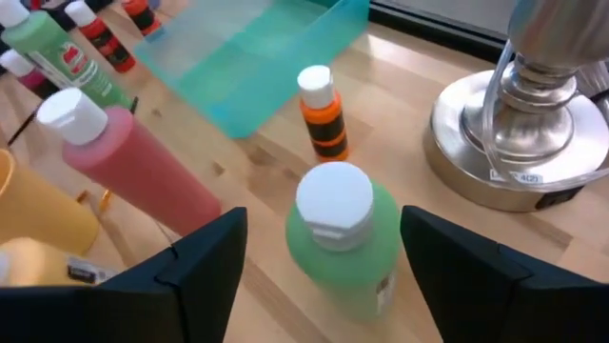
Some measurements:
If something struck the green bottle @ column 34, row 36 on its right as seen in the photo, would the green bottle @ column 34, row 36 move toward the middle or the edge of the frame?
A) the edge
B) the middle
A) the edge
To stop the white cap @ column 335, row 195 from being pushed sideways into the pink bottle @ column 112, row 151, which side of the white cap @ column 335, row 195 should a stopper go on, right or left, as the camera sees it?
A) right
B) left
B) left
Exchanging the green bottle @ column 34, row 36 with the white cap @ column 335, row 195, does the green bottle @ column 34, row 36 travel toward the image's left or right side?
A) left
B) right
B) right
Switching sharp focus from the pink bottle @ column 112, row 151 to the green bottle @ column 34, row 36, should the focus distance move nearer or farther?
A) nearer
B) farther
B) farther
